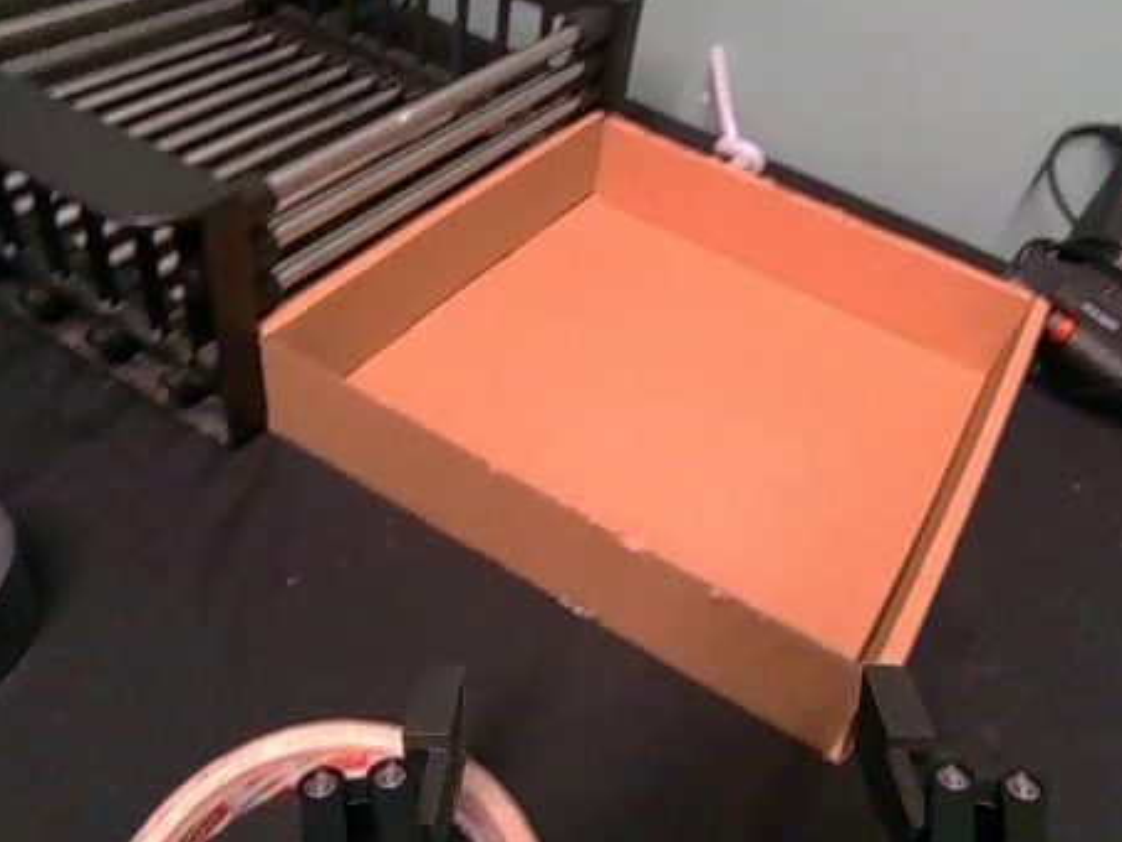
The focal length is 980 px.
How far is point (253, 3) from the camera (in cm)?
48.8
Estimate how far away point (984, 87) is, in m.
0.441
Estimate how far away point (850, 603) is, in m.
0.292
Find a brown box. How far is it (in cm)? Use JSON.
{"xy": [692, 394], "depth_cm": 35.1}
